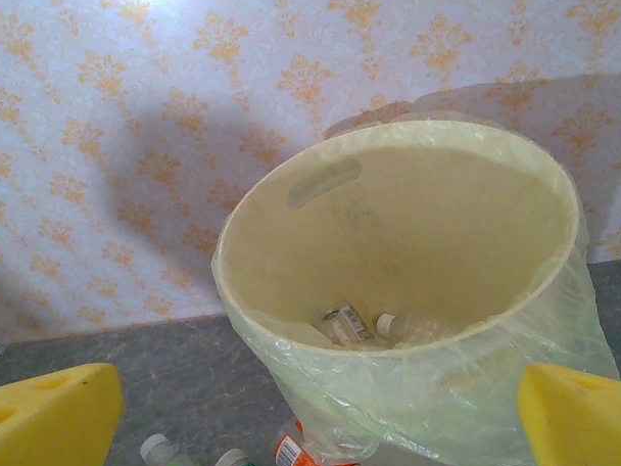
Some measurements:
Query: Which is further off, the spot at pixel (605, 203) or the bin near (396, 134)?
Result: The spot at pixel (605, 203) sits farther back.
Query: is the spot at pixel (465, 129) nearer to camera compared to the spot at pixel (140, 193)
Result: yes
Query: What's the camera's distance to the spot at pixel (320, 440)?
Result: Looks like 0.274 m.
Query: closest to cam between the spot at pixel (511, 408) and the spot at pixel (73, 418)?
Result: The spot at pixel (73, 418) is nearer the lens.
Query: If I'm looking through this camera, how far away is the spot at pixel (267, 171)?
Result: Close to 0.505 m.
